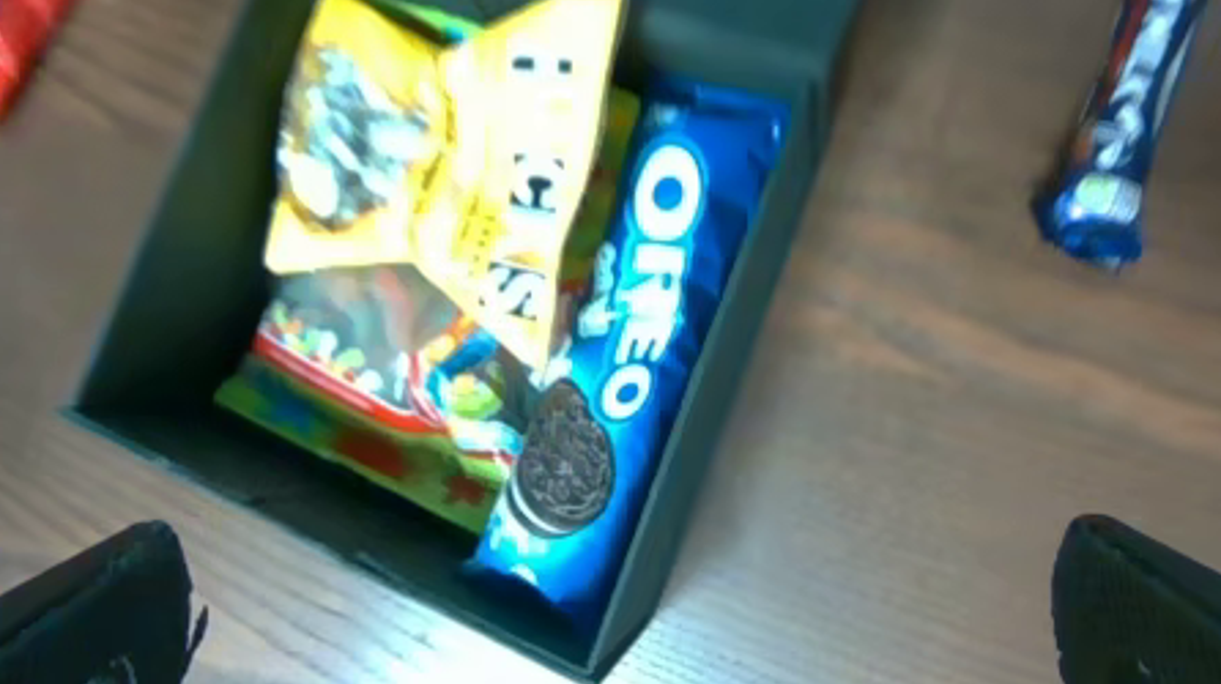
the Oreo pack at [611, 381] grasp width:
40 mm
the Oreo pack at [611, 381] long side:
164 mm
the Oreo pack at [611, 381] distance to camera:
268 mm
